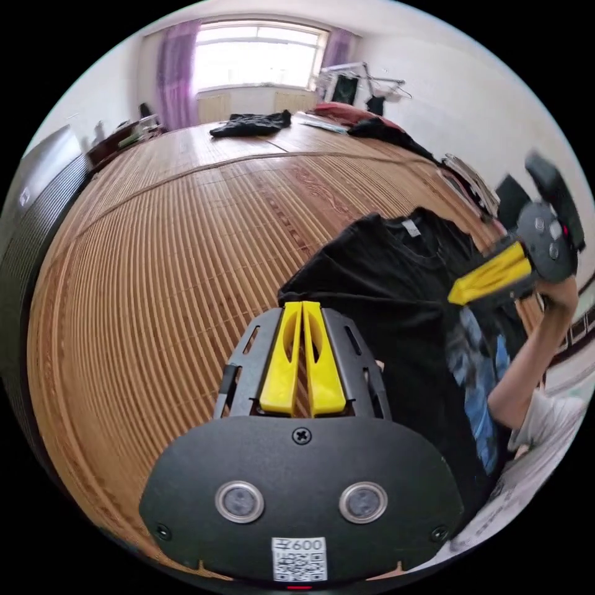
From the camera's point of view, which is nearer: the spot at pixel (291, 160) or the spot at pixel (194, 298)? The spot at pixel (194, 298).
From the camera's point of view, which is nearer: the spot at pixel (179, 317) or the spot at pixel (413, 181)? The spot at pixel (179, 317).
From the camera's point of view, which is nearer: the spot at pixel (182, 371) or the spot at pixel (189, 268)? The spot at pixel (182, 371).
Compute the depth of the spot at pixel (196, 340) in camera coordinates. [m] Around 0.188 m.
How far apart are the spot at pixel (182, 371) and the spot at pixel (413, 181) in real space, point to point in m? Around 0.892 m.
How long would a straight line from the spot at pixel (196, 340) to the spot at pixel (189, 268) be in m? Around 0.111 m.
